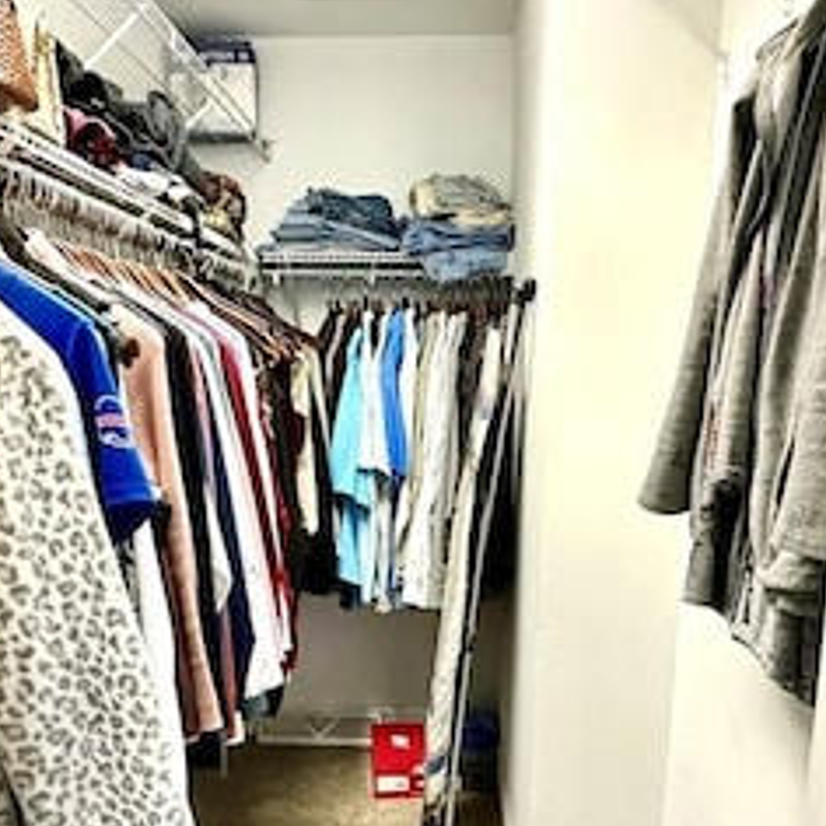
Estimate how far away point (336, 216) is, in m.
2.662
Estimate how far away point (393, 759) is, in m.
2.785
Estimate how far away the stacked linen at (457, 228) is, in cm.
260.9
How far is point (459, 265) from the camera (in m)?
2.590
